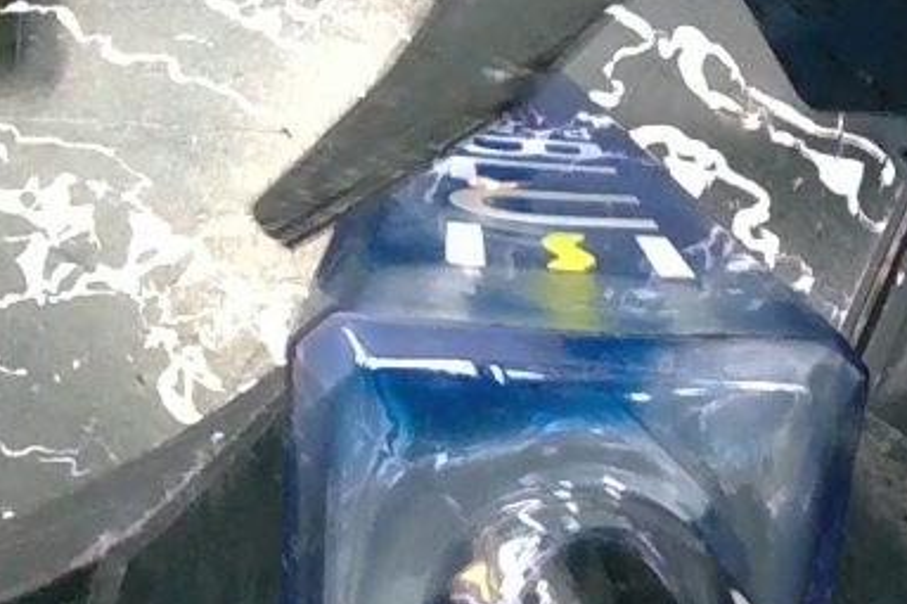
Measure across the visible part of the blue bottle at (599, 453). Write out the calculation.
Actual size ≈ 5.8 cm
Endpoints: (293, 441), (851, 463)
Size in the image = √((851 − 293)² + (463 − 441)²) = 558 px
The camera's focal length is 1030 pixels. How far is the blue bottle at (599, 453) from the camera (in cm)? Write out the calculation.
Depth = focal length × actual size / size in the image = 1030 × 5.8 / 558 = 10.7 cm
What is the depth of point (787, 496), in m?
0.107
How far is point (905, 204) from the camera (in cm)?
40.5
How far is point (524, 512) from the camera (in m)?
0.097
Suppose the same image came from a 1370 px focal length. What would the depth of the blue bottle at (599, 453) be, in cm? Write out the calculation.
Depth = focal length × actual size / size in the image = 1370 × 5.8 / 558 = 14.2 cm
